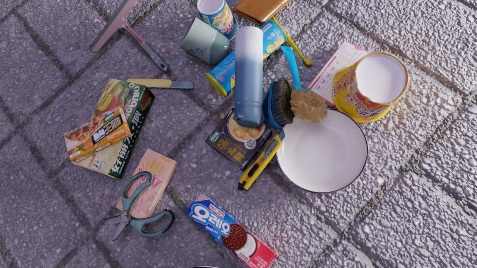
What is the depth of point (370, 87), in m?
0.660
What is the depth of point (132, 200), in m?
0.756
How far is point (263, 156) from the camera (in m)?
0.744
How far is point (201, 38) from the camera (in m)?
0.824
